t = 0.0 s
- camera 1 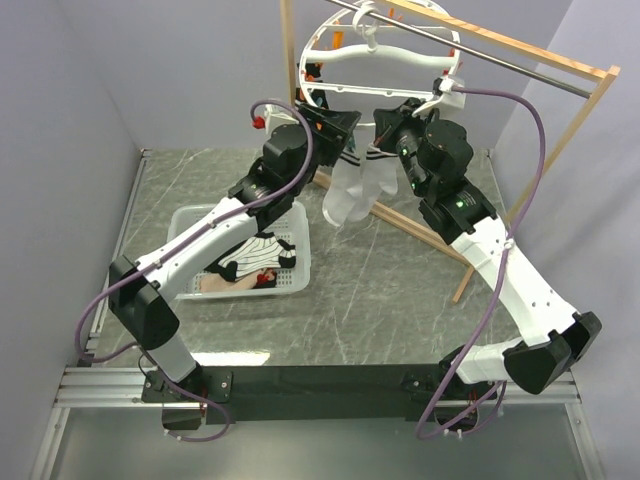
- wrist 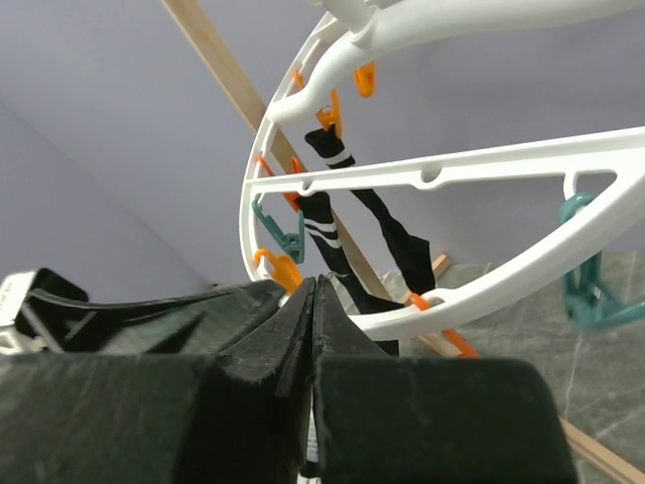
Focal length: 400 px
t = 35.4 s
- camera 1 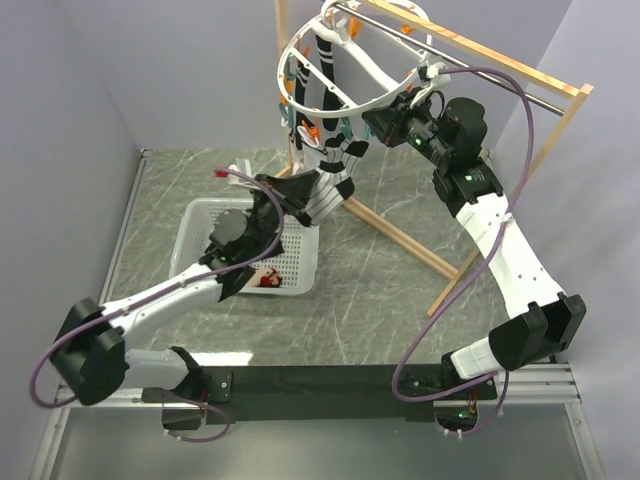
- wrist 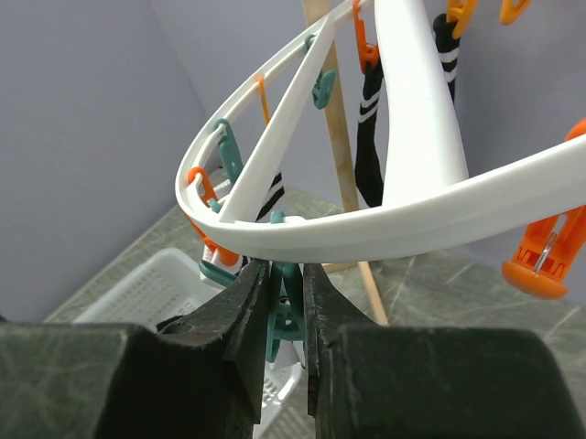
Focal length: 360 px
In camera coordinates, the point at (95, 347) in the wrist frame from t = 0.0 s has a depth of 0.180 meters.
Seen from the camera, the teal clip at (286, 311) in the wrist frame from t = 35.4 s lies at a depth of 0.137 meters.
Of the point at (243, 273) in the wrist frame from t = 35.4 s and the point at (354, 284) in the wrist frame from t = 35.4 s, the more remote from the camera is the point at (354, 284) in the wrist frame from t = 35.4 s.
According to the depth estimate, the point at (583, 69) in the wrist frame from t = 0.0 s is 0.417 meters from the camera.
